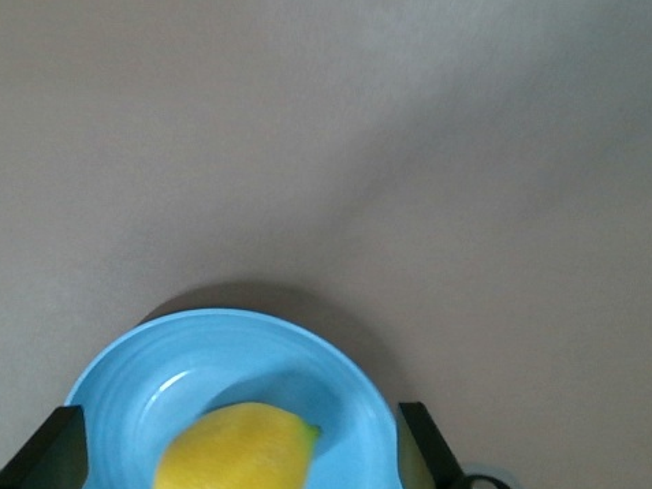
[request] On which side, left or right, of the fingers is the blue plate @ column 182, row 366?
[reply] left
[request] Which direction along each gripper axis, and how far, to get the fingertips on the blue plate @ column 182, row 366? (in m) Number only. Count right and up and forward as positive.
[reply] -0.042, -0.038, 0.129
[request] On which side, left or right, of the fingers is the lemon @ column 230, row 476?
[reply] left
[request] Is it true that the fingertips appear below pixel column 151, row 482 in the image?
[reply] No
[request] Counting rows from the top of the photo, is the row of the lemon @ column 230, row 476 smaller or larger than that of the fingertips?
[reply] Larger
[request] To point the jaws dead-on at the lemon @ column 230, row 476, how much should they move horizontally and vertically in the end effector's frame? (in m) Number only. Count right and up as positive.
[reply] -0.011, -0.073
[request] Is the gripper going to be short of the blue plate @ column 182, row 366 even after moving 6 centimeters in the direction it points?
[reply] Yes
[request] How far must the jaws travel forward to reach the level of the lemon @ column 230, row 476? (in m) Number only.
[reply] 0.081
